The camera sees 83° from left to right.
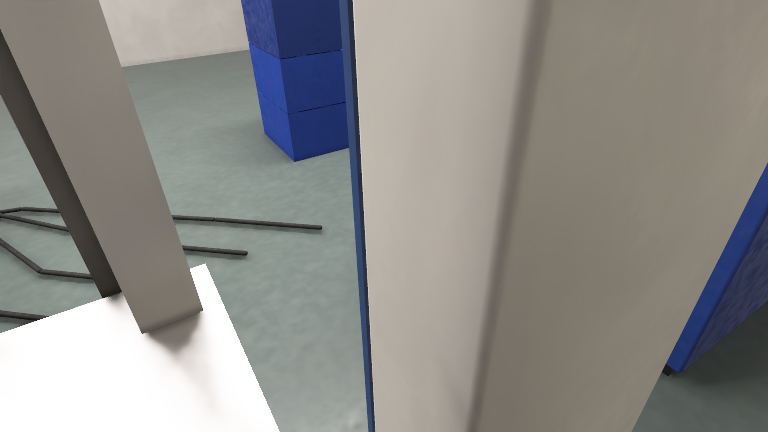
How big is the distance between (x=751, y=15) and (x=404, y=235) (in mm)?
284

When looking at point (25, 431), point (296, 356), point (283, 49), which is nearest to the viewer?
point (25, 431)

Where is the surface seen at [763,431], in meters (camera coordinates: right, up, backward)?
(1.032, -0.586, -1.184)

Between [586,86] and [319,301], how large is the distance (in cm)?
150.2

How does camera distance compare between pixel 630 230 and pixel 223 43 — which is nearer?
pixel 630 230

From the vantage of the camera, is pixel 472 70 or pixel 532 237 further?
pixel 532 237

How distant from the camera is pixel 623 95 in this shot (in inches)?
10.00

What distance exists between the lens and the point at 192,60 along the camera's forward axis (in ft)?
16.208

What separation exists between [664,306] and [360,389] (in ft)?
3.292

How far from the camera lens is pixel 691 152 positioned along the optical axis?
34.2 cm

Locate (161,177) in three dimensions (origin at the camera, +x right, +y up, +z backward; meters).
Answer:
(-1.288, 0.223, -2.519)

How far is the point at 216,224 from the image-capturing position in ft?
6.869

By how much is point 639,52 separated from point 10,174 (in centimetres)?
333.6

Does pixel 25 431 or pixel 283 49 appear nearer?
pixel 25 431

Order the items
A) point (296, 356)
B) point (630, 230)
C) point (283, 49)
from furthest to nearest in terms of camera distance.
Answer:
1. point (283, 49)
2. point (296, 356)
3. point (630, 230)

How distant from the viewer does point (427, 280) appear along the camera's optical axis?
1.153 feet

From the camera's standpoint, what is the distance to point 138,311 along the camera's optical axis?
253mm

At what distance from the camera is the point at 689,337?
1206 millimetres

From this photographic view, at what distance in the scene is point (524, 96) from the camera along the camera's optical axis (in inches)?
8.44

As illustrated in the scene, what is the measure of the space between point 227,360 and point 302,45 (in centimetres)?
236.8

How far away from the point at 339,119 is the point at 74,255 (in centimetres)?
154.0

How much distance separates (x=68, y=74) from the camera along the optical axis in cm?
18.6

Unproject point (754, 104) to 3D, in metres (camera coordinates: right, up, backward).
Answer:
(0.311, 0.094, -0.366)
